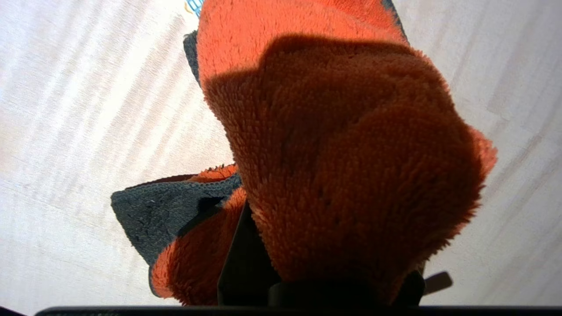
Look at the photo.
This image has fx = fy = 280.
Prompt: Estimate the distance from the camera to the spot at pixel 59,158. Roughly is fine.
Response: 143 millimeters or so.

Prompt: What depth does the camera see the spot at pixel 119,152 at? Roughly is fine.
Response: Maybe 142 millimeters.

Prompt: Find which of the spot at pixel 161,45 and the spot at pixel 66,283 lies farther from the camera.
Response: The spot at pixel 66,283, by depth.

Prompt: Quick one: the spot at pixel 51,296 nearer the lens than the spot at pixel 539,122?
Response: no

